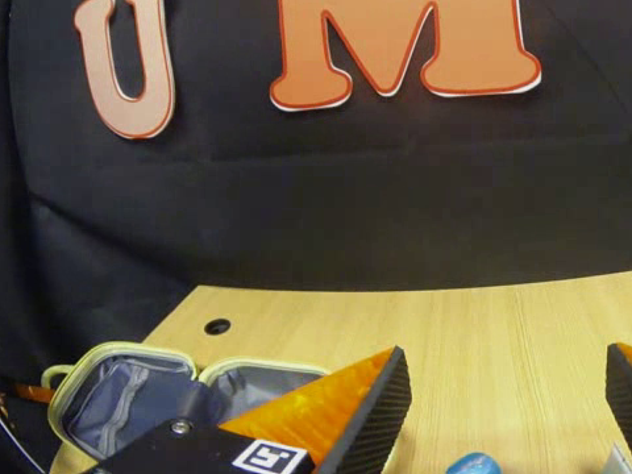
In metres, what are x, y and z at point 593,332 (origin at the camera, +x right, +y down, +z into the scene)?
(0.387, 0.179, 0.520)

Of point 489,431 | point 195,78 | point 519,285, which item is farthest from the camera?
point 519,285

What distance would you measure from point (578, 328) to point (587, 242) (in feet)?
0.539

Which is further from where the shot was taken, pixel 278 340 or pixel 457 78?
pixel 278 340

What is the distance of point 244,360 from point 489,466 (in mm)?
385

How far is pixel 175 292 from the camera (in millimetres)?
933

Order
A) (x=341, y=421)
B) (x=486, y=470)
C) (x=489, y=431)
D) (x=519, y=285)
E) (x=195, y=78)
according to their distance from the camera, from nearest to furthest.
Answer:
(x=341, y=421)
(x=486, y=470)
(x=489, y=431)
(x=195, y=78)
(x=519, y=285)

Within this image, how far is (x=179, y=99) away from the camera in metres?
0.632

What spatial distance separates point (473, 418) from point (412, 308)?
0.267 metres

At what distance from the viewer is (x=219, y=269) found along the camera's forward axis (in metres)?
0.839

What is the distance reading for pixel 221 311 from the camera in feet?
2.773

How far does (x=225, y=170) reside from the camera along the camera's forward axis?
0.684 m

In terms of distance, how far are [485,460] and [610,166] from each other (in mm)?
484

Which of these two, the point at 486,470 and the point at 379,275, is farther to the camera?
the point at 379,275

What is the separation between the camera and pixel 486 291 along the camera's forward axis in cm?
68.9

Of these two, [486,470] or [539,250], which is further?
[539,250]

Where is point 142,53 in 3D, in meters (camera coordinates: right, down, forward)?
(-0.317, -0.302, 0.603)

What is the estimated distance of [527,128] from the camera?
19.50 inches

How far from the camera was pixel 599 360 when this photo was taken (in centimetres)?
47.1

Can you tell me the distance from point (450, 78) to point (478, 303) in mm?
416

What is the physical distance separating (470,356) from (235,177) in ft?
1.553

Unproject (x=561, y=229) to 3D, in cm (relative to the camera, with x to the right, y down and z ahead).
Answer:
(37.4, -0.4, 57.8)

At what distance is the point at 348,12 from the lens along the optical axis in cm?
47.0
